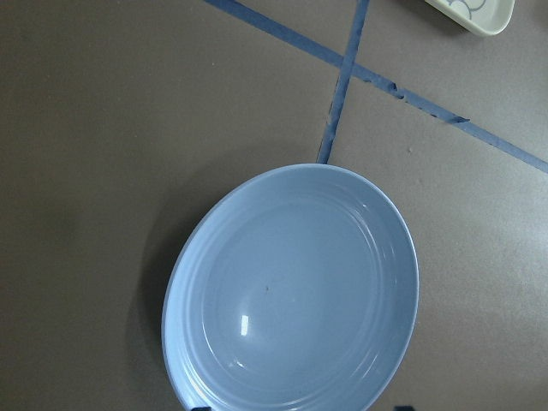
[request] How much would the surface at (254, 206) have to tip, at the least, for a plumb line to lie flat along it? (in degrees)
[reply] 56
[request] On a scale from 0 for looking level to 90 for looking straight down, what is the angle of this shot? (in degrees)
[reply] 64
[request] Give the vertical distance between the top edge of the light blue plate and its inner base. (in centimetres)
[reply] 2
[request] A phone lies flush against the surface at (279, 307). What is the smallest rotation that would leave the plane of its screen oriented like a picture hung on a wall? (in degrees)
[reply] 89
